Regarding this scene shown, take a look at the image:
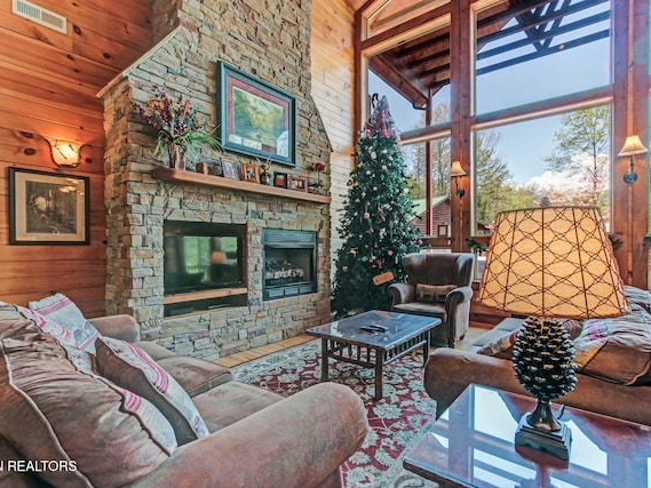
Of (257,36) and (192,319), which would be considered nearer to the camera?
(192,319)

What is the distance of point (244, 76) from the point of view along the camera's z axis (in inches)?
156

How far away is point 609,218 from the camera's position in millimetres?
4038

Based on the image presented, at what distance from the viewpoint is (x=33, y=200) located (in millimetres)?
3036

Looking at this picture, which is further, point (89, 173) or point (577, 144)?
point (577, 144)

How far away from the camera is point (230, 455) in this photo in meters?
0.85

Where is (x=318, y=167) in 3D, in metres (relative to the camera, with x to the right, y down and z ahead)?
(-0.09, -1.06, 4.77)

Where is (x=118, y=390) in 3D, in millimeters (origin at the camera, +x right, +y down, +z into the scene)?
(-482, 343, 829)

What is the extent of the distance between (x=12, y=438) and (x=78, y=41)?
387 cm

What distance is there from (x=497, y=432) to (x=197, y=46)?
4033 mm

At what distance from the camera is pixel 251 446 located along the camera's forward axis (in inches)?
35.4

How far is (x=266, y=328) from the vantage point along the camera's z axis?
400 centimetres

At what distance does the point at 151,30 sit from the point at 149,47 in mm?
188

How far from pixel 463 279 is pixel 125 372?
12.2ft

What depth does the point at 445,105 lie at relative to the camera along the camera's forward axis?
542cm

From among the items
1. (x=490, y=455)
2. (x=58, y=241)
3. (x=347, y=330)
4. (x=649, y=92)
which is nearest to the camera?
(x=490, y=455)

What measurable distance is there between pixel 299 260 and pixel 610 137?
13.7ft

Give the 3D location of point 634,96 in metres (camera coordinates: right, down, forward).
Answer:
(3.60, -1.72, 3.84)

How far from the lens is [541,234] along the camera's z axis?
957mm

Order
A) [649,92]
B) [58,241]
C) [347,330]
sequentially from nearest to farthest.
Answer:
[347,330] → [58,241] → [649,92]

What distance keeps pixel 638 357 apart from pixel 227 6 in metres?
4.55

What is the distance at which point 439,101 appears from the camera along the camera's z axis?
5.51 meters
